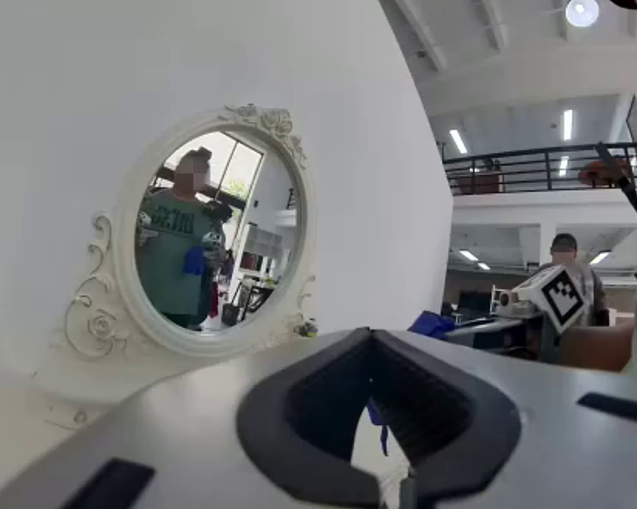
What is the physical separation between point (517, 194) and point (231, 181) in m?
4.441

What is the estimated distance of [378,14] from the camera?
94.0 cm

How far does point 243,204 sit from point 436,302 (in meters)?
1.654

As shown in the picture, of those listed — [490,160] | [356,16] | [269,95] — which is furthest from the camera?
[490,160]

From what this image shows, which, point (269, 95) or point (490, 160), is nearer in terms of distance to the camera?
point (269, 95)

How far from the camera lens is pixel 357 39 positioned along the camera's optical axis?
33.43 inches

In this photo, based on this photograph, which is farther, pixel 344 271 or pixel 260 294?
pixel 344 271

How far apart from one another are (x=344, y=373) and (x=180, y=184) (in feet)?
2.041

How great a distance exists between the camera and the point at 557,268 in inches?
7.38

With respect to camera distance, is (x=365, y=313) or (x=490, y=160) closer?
(x=365, y=313)

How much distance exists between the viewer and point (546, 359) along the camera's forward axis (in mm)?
171

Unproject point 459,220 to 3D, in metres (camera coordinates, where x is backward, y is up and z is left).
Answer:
(-3.785, 0.576, -2.610)

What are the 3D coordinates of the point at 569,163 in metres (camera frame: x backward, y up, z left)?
(-2.771, 1.662, -4.983)

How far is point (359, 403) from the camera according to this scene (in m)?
0.102

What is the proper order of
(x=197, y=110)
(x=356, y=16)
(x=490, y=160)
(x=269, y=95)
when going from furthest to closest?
(x=490, y=160), (x=356, y=16), (x=269, y=95), (x=197, y=110)

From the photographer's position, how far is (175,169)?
53.5cm

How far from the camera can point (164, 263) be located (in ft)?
1.805

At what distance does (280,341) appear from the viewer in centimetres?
74.8

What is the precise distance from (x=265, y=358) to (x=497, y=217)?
4.515m

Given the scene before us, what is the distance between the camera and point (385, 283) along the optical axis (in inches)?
45.01

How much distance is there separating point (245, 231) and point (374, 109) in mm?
857

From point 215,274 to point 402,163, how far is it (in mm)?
1108

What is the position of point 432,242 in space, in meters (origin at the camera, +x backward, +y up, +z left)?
(-1.582, 0.074, -0.829)
